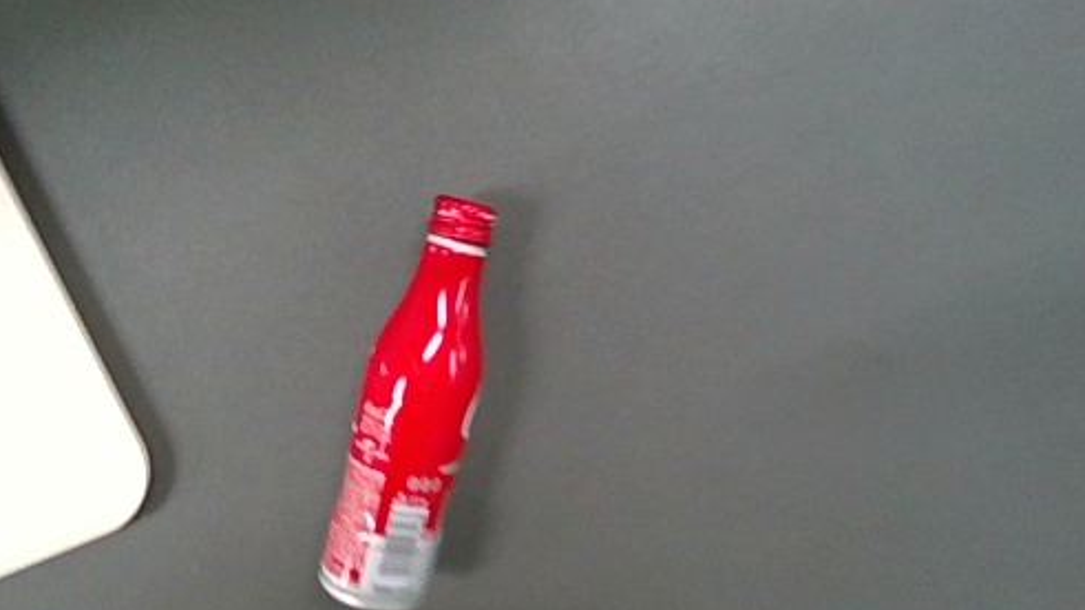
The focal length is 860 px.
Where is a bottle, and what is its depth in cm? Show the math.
Location: (418, 398)
Opposite edges: (362, 606), (472, 201)
Size in the image = √((472 - 362)² + (606 - 201)²) = 420 px
Real size ≈ 18.7 cm
Distance from the camera = focal length × real size / size in the image = 860 × 18.7 / 420 = 38.3 cm
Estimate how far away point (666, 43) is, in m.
0.382
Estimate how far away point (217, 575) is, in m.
0.436
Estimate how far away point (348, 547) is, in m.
0.386
